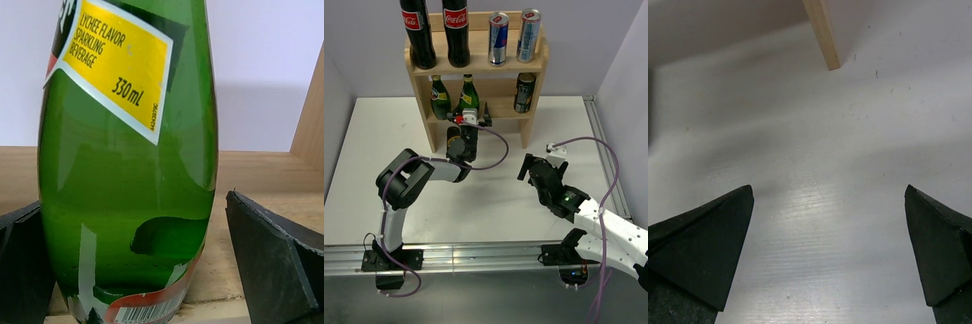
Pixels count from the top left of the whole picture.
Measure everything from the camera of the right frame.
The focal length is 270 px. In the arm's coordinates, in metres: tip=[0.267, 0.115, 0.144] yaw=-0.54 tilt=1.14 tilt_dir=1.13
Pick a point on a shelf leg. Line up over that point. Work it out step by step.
Shelf leg: pixel (820, 34)
Going straight down, the gripper lands at: (861, 211)
Gap right in the image: about -0.029 m
Gap up in the image: about 0.173 m
Image right, in the arm's axes = (cos(yaw), sin(yaw)) = (cos(-0.54), sin(-0.54)) = (0.858, -0.514)
Image up, in the arm's axes = (-sin(yaw), cos(yaw)) = (0.514, 0.858)
Move = gap right * image right + gap up * image up = -0.029 * (0.858, -0.514) + 0.173 * (0.514, 0.858) = (0.064, 0.163) m
New position = tip + move = (0.267, 0.115) + (0.064, 0.163) = (0.331, 0.278) m
Length of the move = sqrt(0.064^2 + 0.163^2) = 0.175 m
Lined up before the move (within 0.02 m)? 0.175 >= 0.02, so no
